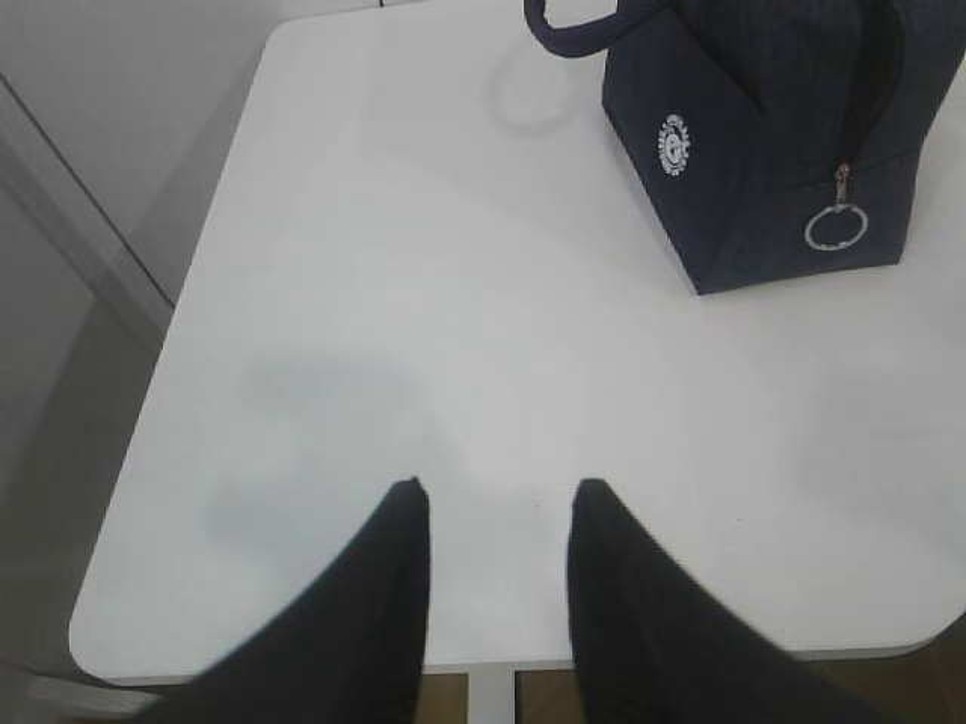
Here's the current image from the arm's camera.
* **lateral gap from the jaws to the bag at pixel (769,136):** 13 cm to the right.
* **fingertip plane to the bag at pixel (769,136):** 26 cm.
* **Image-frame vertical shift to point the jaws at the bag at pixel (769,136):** Up.
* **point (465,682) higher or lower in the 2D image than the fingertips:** Lower.
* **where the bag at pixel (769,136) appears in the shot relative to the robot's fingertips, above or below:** Above.
